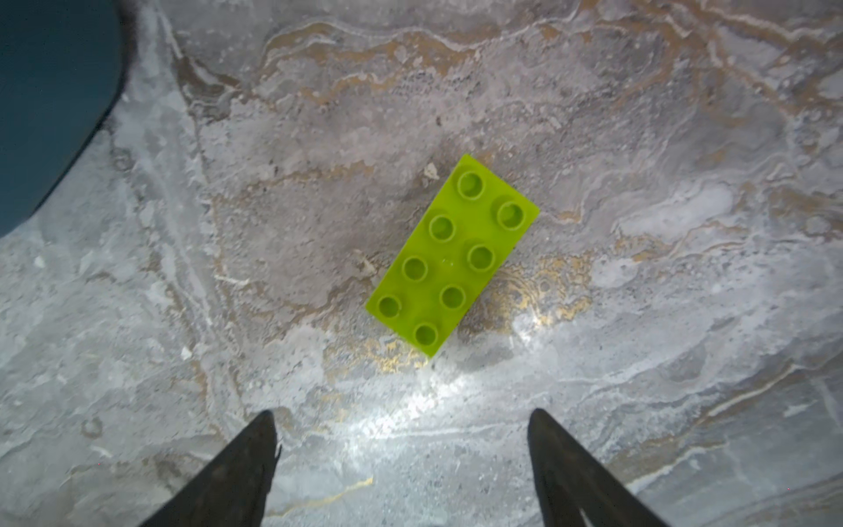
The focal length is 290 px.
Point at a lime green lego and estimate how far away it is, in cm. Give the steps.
Position in the image: (475, 222)
Endpoints: (394, 330), (503, 181)
Size in pixels = √((503 − 394)² + (330 − 181)²) = 185 px
Actual size ≈ 6.2 cm
Depth = focal length × actual size / size in pixels = 290 × 6.2 / 185 = 9.7 cm
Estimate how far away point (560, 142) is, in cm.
11.2
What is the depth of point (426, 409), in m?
0.134
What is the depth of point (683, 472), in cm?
12.4
